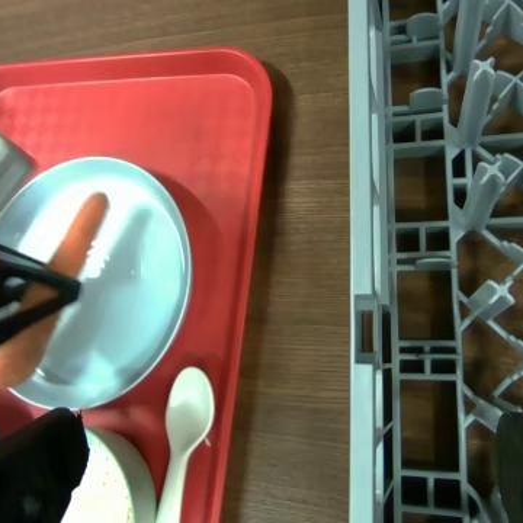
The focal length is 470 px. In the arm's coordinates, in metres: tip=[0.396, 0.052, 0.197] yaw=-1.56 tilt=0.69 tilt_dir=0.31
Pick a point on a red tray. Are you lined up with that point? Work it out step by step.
Red tray: at (166, 111)
Where the gripper would land if it went straight down: (347, 400)
Offset right in the picture ≈ -0.149 m
Offset up in the picture ≈ 0.210 m
Picture right, in the arm's axes = (cos(yaw), sin(yaw)) = (cos(-1.56), sin(-1.56)) = (0.011, -1.000)
Picture up, in the arm's axes = (-sin(yaw), cos(yaw)) = (1.000, 0.011)
Move = offset right · picture right + offset up · picture up = -0.149 · (0.011, -1.000) + 0.210 · (1.000, 0.011) = (0.208, 0.151) m
Target = tip + move = (0.396, 0.052) + (0.208, 0.151) = (0.604, 0.203) m
Length of the move = √(0.208² + 0.151²) = 0.257 m
Lined up (within 0.02 m)? 0.257 ≥ 0.02, so no
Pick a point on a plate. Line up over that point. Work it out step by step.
Plate: at (118, 326)
Where the gripper would land if it went straight down: (347, 400)
Offset right in the picture ≈ -0.177 m
Offset up in the picture ≈ 0.042 m
Picture right, in the arm's axes = (cos(yaw), sin(yaw)) = (cos(-1.56), sin(-1.56)) = (0.011, -1.000)
Picture up, in the arm's axes = (-sin(yaw), cos(yaw)) = (1.000, 0.011)
Move = offset right · picture right + offset up · picture up = -0.177 · (0.011, -1.000) + 0.042 · (1.000, 0.011) = (0.040, 0.177) m
Target = tip + move = (0.396, 0.052) + (0.040, 0.177) = (0.436, 0.229) m
Length of the move = √(0.040² + 0.177²) = 0.181 m
Lined up before moving (within 0.02 m)? 0.181 ≥ 0.02, so no
